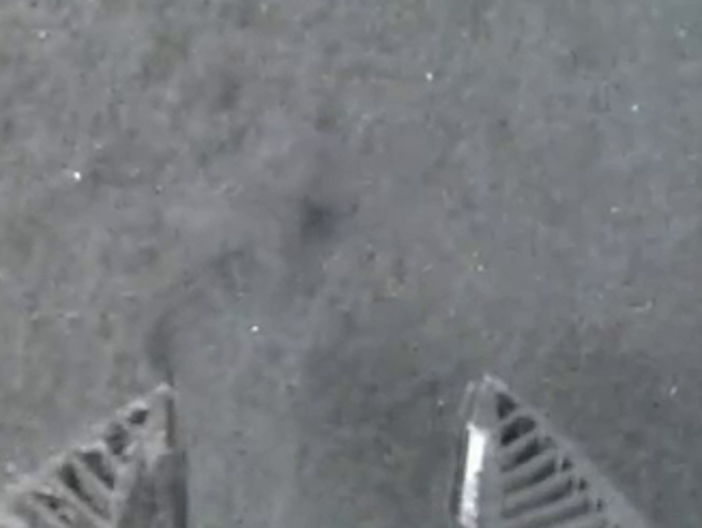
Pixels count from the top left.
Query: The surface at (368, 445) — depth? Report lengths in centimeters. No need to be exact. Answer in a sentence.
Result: The surface at (368, 445) lies at roughly 15 cm from the camera.
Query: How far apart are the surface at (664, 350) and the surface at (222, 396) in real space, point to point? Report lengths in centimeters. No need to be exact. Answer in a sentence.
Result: The surface at (222, 396) lies at a distance from the surface at (664, 350) of about 7 cm.
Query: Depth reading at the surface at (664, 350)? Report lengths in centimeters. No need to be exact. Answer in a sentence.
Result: The surface at (664, 350) is at a depth of 15 cm.
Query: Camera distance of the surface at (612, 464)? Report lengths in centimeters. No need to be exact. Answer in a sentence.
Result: In camera coordinates, the surface at (612, 464) has a depth of 15 cm.
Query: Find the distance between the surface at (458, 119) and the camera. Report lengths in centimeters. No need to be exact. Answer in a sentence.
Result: The camera's distance to the surface at (458, 119) comes out to 15 cm.
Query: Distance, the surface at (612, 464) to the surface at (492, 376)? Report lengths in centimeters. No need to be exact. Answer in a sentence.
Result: A straight line from the surface at (612, 464) to the surface at (492, 376) would be 2 cm long.
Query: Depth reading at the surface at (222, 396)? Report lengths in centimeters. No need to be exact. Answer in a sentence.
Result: Measured from the camera, the surface at (222, 396) is 15 cm away.
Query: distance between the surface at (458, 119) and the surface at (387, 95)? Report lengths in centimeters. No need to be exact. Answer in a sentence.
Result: Taking depth into account, the surface at (458, 119) and the surface at (387, 95) are 1 cm apart.
